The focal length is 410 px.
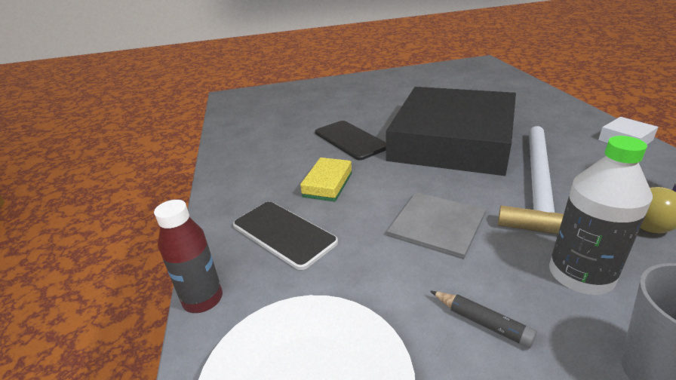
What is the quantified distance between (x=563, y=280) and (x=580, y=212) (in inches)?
3.56

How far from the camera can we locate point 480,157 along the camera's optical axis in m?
0.643

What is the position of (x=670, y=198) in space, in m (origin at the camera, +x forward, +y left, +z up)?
(0.482, -0.390, -0.010)

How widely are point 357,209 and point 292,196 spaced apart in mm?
108

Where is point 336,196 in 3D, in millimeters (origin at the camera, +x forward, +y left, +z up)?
(621, 2, -10)

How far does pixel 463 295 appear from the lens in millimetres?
451

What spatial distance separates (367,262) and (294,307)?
115 mm

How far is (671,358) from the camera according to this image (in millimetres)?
313

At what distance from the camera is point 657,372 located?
32.9cm

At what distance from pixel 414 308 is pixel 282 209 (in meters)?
0.246

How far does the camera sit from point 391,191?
0.632m

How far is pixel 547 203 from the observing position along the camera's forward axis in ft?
1.765

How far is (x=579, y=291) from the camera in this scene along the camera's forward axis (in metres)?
0.443

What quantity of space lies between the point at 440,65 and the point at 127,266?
4.107 ft

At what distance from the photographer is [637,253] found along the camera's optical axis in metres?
0.486

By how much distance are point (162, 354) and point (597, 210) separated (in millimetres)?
449

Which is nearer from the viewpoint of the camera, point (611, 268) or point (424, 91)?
point (611, 268)

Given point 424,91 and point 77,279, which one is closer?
point 424,91

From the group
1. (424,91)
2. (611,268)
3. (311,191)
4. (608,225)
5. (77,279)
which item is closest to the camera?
(608,225)

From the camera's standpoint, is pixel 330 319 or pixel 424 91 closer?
pixel 330 319

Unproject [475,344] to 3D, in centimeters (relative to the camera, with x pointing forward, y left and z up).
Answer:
(39.9, -13.4, -15.1)

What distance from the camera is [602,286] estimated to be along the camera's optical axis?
0.433 metres

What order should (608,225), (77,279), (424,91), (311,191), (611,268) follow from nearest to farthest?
1. (608,225)
2. (611,268)
3. (311,191)
4. (424,91)
5. (77,279)
